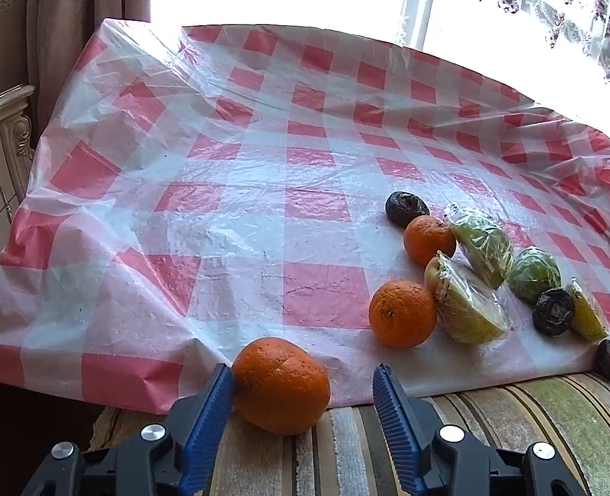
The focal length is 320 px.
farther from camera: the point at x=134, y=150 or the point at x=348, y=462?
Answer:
The point at x=134, y=150.
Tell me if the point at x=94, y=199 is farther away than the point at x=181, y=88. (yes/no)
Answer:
No.
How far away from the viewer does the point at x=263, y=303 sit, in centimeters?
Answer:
About 19.0cm.
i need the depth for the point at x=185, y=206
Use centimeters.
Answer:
About 26.4cm.
